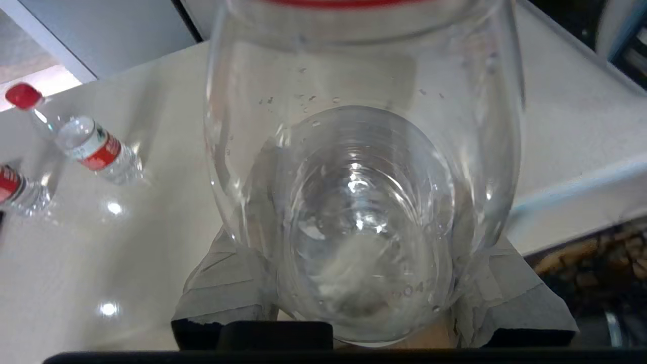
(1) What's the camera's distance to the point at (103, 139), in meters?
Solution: 0.500
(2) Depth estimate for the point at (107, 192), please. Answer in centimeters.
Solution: 57.0
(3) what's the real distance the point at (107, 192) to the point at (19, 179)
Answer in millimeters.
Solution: 130
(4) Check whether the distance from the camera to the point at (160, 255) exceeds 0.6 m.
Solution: no
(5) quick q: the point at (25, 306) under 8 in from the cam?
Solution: no
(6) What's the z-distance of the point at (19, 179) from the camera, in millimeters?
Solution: 537
